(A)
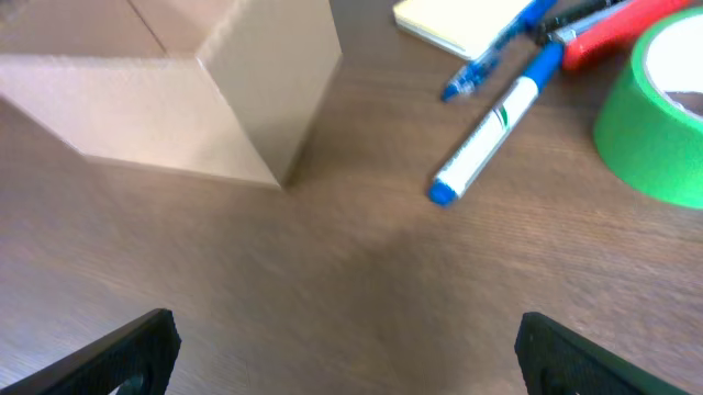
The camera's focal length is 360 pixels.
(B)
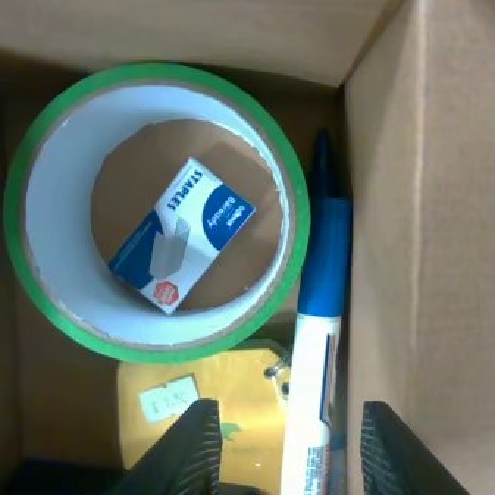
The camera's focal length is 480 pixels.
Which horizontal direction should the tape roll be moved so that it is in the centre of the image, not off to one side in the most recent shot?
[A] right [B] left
[A]

